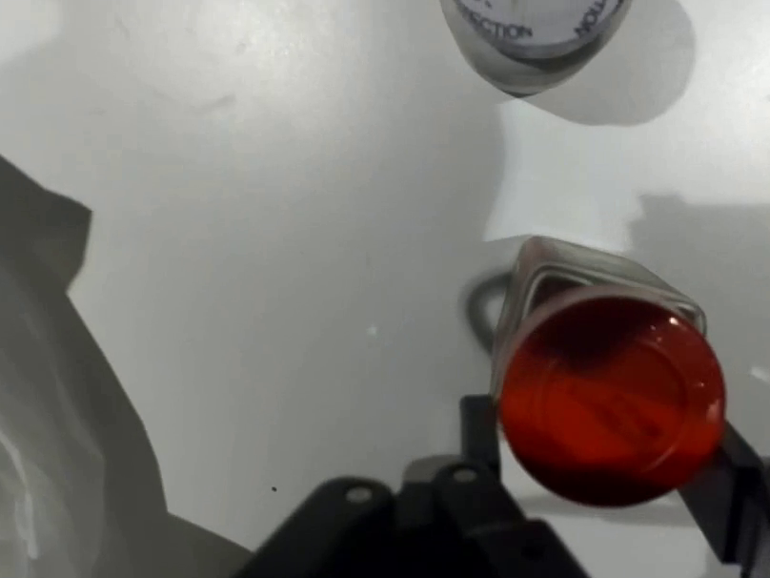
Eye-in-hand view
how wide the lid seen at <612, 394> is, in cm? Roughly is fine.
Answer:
4
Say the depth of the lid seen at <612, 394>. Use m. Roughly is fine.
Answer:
0.14
